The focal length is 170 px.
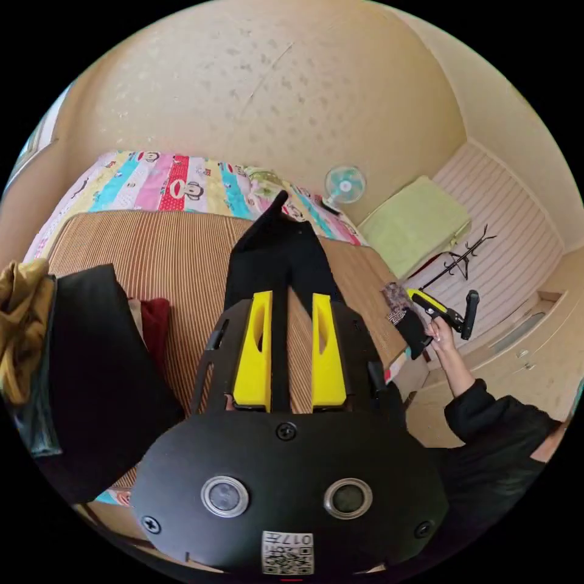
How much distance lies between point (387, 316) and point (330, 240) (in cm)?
56.4

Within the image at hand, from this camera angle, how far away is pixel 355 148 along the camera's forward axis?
111.1 centimetres

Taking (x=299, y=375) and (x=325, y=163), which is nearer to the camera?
(x=299, y=375)

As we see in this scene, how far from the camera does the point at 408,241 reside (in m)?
1.763

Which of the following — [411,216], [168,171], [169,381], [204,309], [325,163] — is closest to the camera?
[169,381]

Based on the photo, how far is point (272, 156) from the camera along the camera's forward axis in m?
1.030

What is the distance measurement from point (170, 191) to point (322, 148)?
1.191 meters

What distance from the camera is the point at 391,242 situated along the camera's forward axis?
1.910m

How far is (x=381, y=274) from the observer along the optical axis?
115.1 centimetres

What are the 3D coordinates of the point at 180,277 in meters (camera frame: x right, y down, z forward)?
(-0.307, -0.055, 0.395)

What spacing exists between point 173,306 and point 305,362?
38.2cm

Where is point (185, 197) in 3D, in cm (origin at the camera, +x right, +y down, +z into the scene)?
(-47.7, -43.6, 57.4)

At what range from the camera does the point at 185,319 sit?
1.146ft

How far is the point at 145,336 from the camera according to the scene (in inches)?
9.50

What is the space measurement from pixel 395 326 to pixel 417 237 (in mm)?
1516

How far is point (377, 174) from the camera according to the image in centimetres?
142.7

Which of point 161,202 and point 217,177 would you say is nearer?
point 161,202

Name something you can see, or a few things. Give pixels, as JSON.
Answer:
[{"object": "pants", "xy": [276, 255]}]
